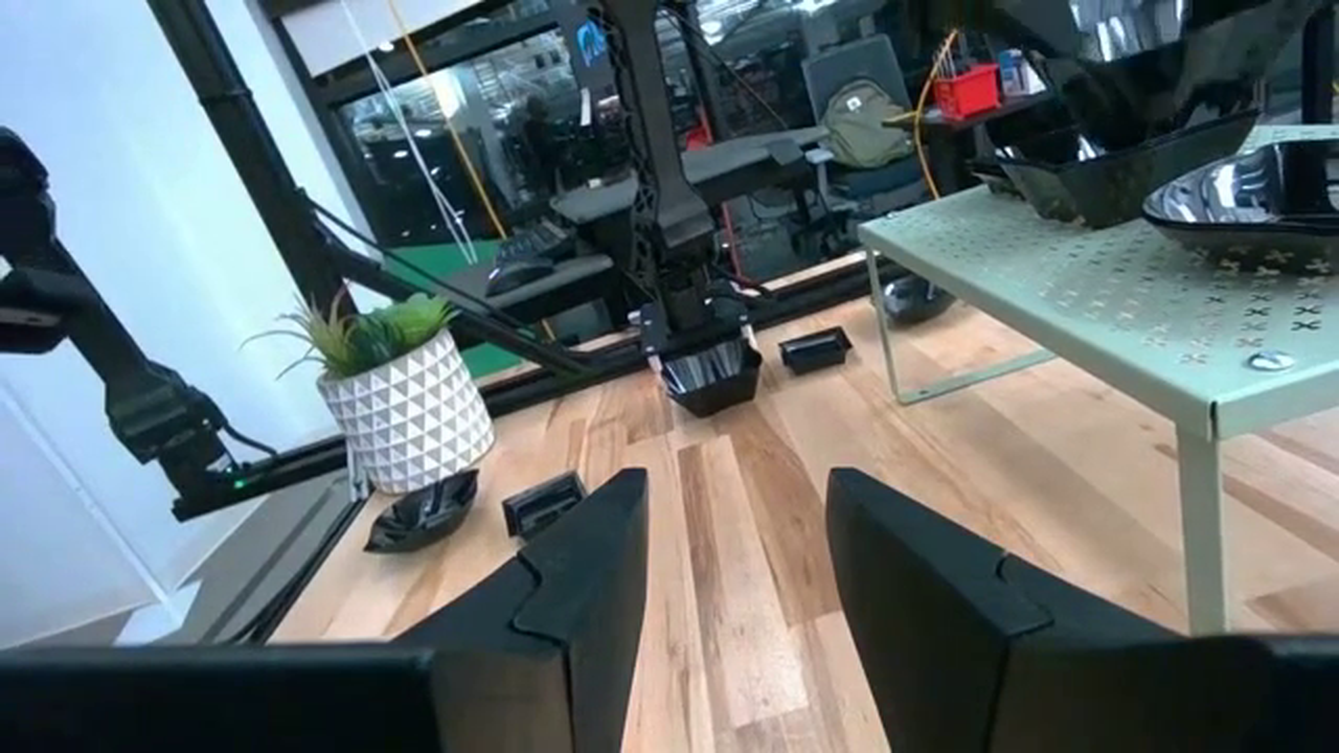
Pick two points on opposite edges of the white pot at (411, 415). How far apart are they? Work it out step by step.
Actual size ~ 12.7 cm
Edges: (347, 443), (473, 387)
Size in pixels = sqrt((473 - 347)**2 + (443 - 387)**2) = 138 px
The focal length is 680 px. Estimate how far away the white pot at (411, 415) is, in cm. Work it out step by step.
Depth = focal length * actual size / size in pixels = 680 * 12.7 / 138 = 62.6 cm
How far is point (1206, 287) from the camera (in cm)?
22.9
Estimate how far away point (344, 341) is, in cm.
61.8
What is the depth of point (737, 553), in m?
0.406
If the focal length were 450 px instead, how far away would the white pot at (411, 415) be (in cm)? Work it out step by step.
Depth = focal length * actual size / size in pixels = 450 * 12.7 / 138 = 41.4 cm
